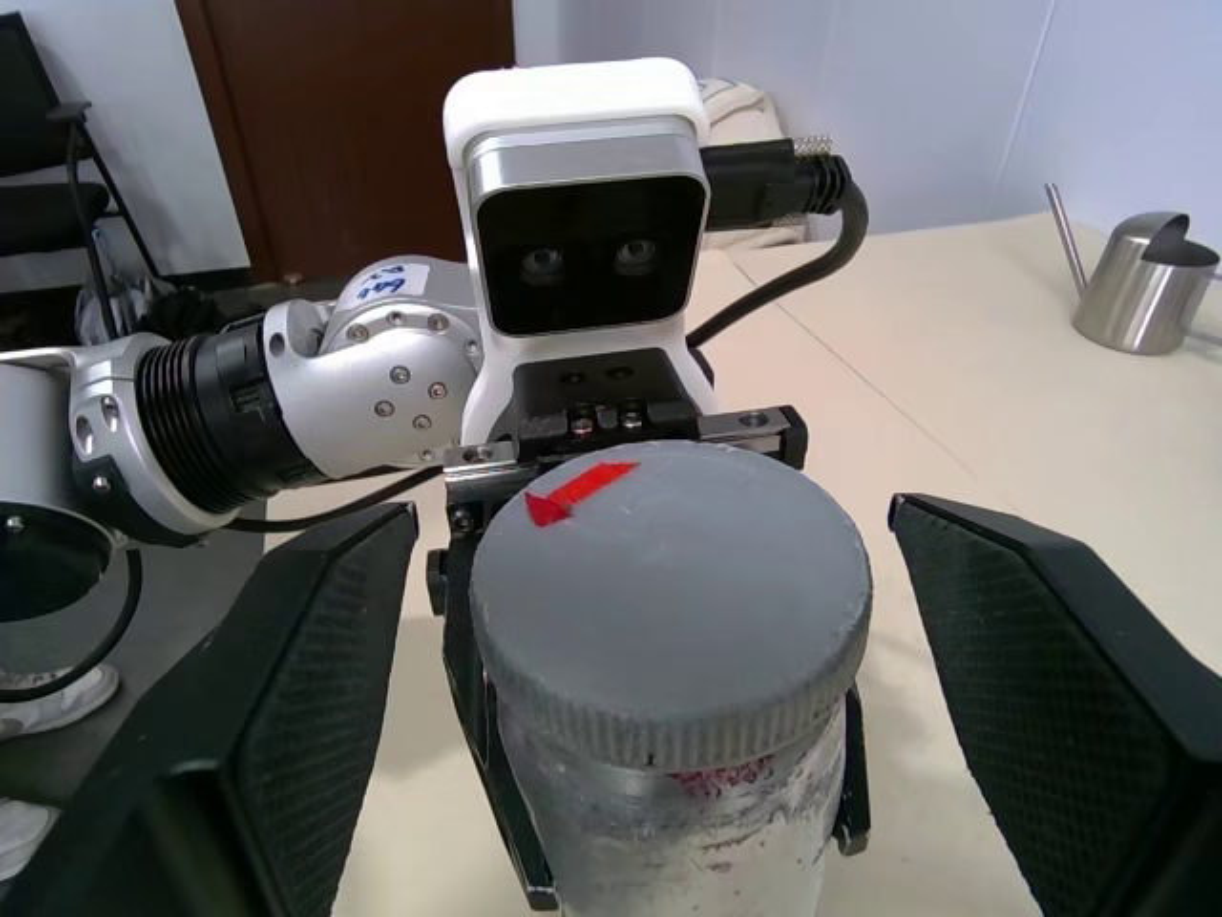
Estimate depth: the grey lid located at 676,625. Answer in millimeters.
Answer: Close to 84 mm.
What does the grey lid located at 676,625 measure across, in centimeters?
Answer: Roughly 4.7 cm.
